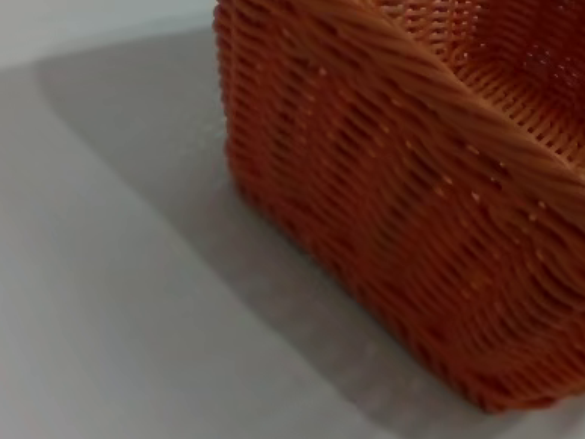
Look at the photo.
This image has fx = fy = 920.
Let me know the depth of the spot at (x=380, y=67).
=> 22.8 cm
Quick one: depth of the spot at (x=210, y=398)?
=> 24.1 cm
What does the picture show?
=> A reddish-orange woven basket sits on a plain light grey surface, casting a soft shadow.
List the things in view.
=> A woven basket, a light grey surface
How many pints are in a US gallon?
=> There are 8 pints in a US gallon.
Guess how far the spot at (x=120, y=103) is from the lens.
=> 32.0 cm
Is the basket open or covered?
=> The basket is open at the top.
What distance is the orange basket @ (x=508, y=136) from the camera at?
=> 21.1 cm
